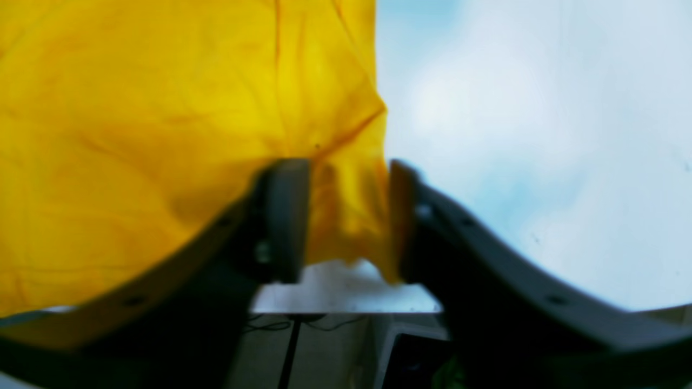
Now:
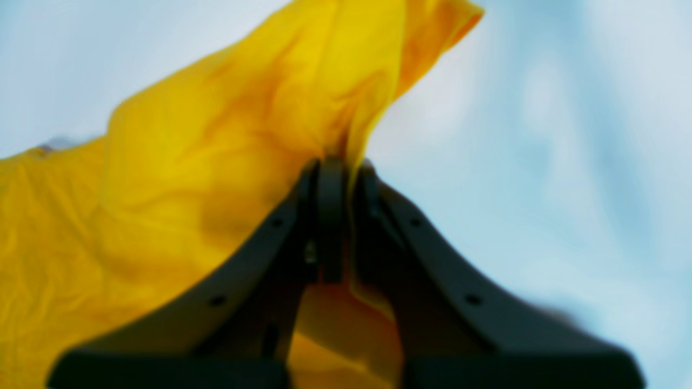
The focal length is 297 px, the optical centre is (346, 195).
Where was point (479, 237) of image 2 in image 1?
out of view
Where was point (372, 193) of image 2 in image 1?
on the gripper
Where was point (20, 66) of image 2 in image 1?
out of view
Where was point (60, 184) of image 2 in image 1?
out of view
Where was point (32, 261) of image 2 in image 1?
out of view
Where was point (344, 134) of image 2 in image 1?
moved
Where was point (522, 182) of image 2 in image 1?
out of view
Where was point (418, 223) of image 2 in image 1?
on the gripper
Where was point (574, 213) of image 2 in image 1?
out of view
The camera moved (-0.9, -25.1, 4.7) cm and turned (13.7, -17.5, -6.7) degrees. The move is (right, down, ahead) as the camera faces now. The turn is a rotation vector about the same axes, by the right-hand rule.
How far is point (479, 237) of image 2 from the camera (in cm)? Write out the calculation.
Match in image 1: out of view, so can't triangulate
Depth by eye ≈ 12.9 cm
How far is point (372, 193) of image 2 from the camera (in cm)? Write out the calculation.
Match in image 1: it moves with the camera, so can't triangulate
Depth by eye ≈ 9.6 cm
